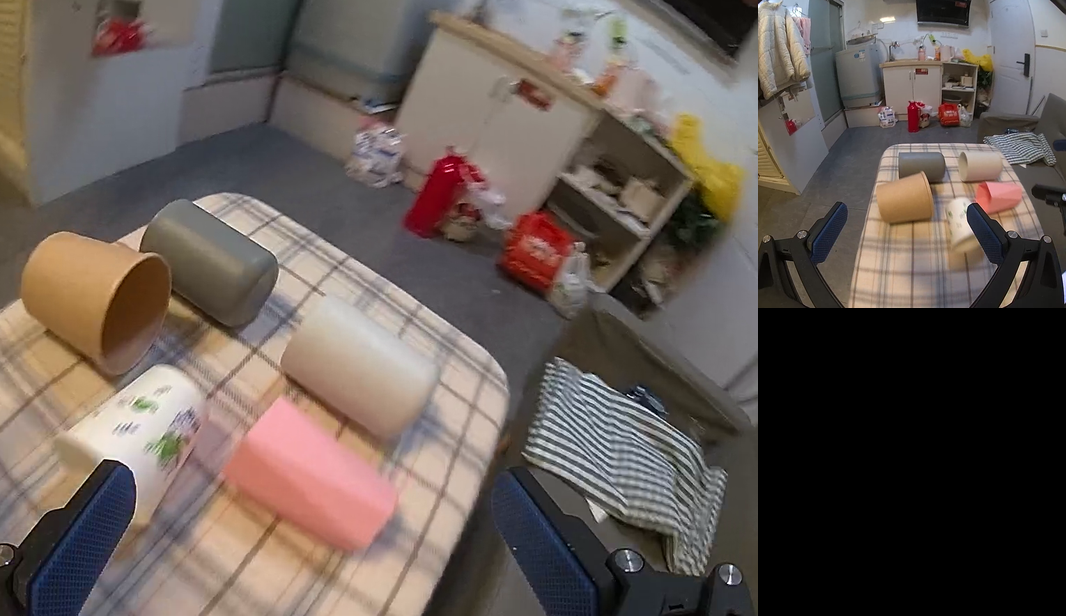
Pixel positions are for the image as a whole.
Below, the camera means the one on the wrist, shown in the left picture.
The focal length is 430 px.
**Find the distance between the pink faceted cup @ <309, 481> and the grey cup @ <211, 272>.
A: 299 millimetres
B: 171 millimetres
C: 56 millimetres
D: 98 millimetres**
B: 171 millimetres

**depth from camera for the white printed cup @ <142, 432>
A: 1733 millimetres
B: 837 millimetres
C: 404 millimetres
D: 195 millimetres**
D: 195 millimetres

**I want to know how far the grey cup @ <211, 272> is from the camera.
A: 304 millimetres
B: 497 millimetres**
A: 304 millimetres

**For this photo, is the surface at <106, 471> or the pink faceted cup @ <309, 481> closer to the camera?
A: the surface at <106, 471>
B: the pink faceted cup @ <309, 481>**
A: the surface at <106, 471>

